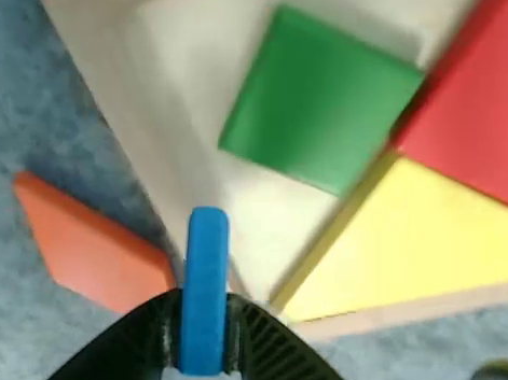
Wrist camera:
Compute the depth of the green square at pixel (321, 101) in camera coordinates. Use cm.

About 11cm.

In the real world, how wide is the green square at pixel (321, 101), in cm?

About 4cm.

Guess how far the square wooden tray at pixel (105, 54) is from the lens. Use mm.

About 116mm.

